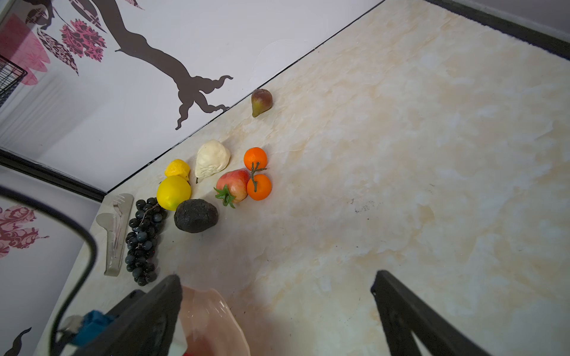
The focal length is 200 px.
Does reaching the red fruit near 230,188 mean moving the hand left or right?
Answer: My answer: left.
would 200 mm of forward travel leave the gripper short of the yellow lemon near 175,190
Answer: Yes
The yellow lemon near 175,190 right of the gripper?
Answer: No
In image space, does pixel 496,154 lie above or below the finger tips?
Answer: In the picture, pixel 496,154 is above the finger tips.
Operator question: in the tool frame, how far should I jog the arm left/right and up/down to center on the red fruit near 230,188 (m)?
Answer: To line the gripper up with the red fruit near 230,188 in its own frame, it should move 0.075 m left and 0.094 m down.
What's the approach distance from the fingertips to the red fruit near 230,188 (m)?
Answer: 0.230 m forward.
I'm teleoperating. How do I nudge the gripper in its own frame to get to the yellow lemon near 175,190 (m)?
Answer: The gripper should go 0.213 m left, 0.145 m down and 0.303 m forward.
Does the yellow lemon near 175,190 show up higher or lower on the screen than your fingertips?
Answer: The yellow lemon near 175,190 is higher in the image.
